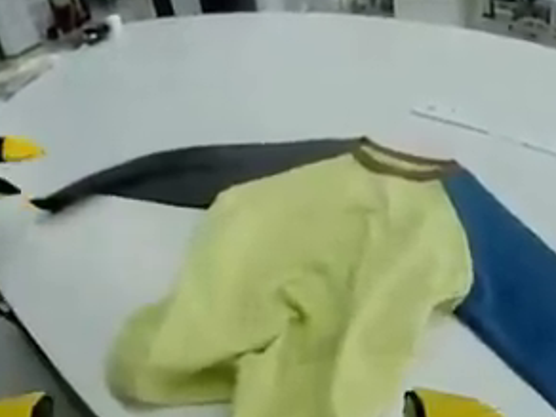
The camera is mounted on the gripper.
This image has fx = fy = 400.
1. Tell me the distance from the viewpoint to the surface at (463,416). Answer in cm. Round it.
It's 9 centimeters away.
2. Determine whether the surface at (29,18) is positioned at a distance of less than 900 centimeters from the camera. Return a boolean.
True
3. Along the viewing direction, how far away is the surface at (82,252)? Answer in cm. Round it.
Close to 43 centimeters.
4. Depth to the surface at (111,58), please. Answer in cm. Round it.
It's about 116 centimeters away.
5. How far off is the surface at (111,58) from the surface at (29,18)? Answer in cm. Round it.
Just about 530 centimeters.
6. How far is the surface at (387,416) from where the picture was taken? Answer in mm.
It's roughly 251 millimeters from the lens.
